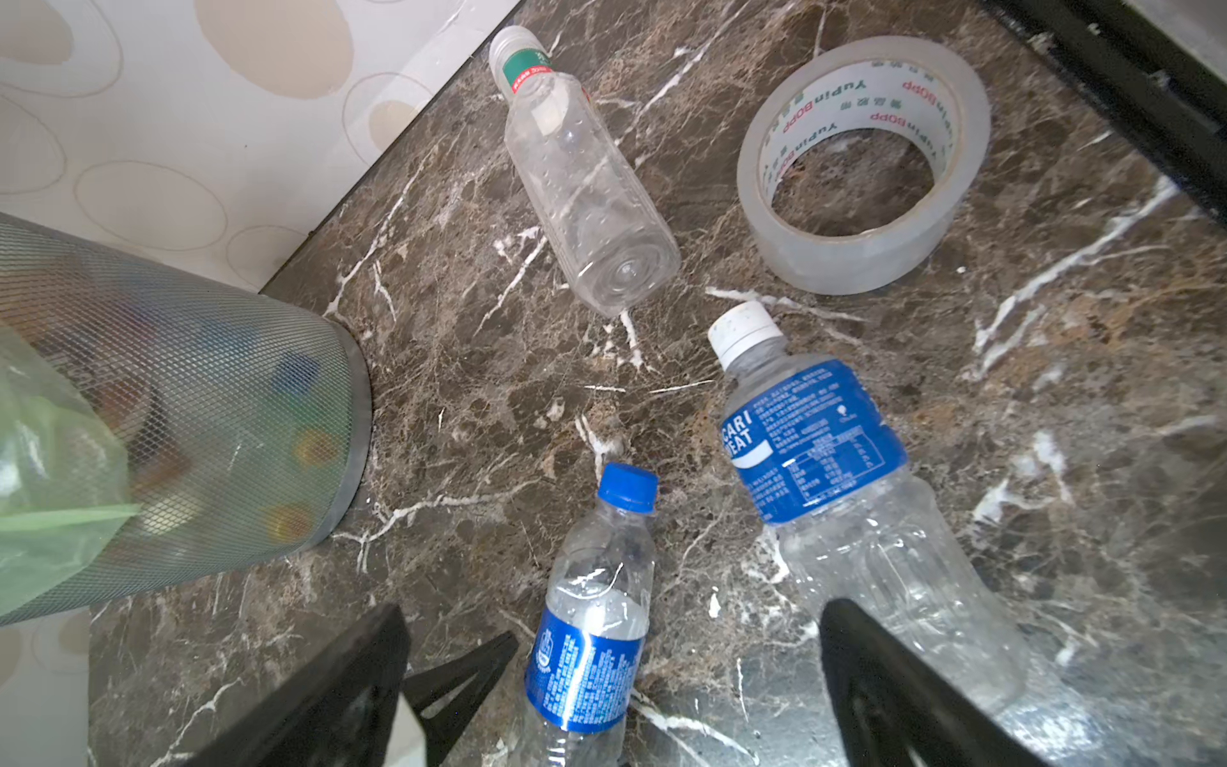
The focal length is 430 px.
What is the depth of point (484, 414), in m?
0.323
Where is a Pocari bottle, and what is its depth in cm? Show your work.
Location: (820, 459)
Edge pixels: (784, 559), (916, 477)
Size in pixels = √((916 - 784)² + (559 - 477)²) = 155 px
True size ≈ 5.8 cm
Depth = focal length · true size / size in pixels = 430 · 5.8 / 155 = 16.1 cm
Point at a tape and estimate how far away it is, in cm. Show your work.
Location: (901, 86)
Edge pixels: (759, 110), (954, 210)
Size in pixels = √((954 - 759)² + (210 - 110)²) = 219 px
True size ≈ 9.5 cm
Depth = focal length · true size / size in pixels = 430 · 9.5 / 219 = 18.7 cm
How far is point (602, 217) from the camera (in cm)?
22.2
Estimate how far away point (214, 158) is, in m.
0.412
